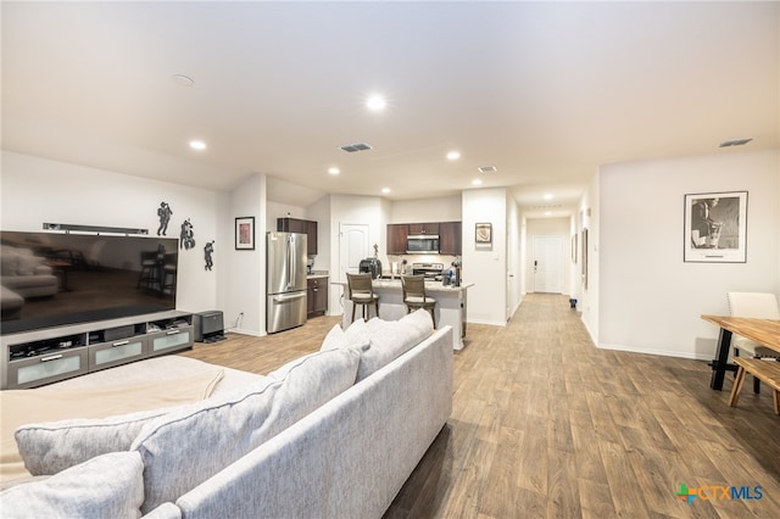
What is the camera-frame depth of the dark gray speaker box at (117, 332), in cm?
378.1
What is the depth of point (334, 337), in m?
1.903
